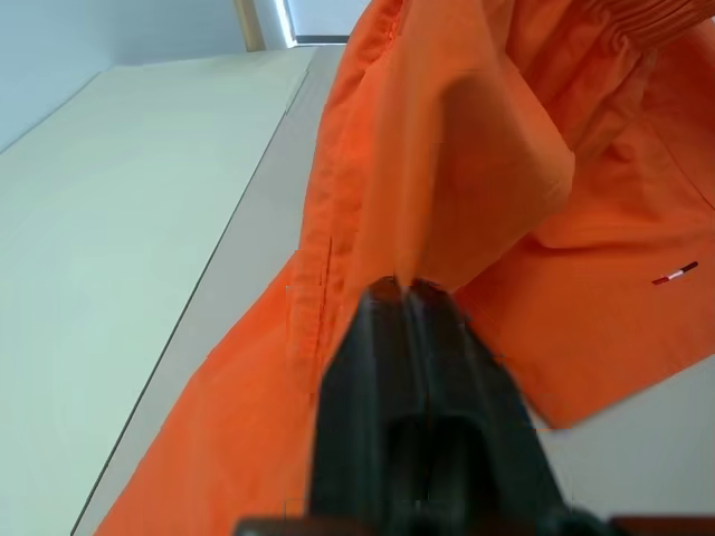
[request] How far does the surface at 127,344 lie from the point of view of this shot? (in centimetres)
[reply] 33.5 centimeters
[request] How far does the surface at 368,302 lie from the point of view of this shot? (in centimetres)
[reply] 7.7 centimeters
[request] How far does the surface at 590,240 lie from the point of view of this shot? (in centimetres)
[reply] 25.8 centimeters
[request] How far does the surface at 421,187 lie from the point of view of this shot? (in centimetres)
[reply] 8.9 centimeters
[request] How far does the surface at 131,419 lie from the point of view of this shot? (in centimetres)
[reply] 28.9 centimeters
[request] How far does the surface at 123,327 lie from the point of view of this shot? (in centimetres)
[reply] 34.9 centimeters
